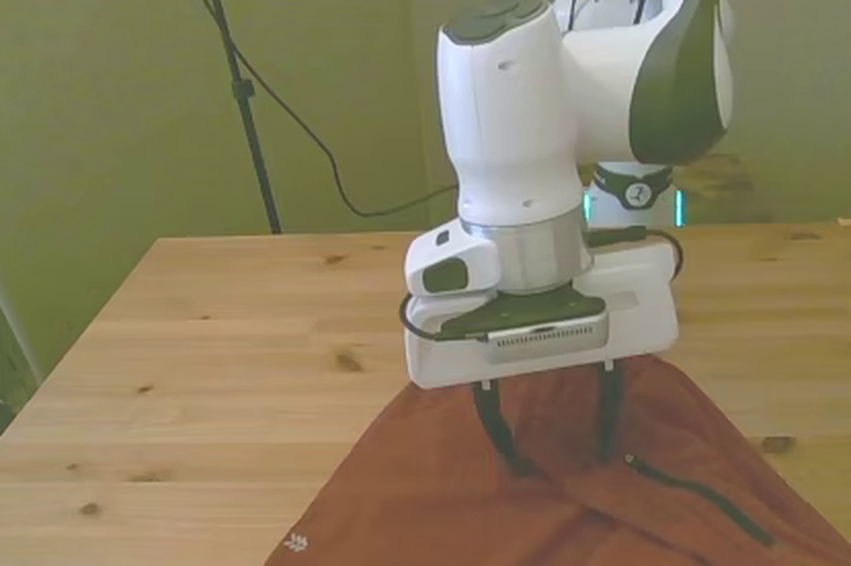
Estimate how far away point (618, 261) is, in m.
0.561
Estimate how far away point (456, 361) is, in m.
0.584
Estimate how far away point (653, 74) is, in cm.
52.2
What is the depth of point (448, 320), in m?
0.573
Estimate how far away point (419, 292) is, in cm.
54.4
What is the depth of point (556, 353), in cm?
58.6
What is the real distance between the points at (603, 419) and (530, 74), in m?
0.277
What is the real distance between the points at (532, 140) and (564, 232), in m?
0.068
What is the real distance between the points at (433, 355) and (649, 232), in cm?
17.8
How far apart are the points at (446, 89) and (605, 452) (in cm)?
31.2
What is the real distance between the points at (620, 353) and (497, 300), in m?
0.105
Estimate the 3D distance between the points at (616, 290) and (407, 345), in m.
0.155
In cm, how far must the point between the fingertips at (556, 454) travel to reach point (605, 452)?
4.1
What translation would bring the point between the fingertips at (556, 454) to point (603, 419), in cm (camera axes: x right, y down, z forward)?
3.5, -3.2, -2.5
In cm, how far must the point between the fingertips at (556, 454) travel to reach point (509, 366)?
10.4
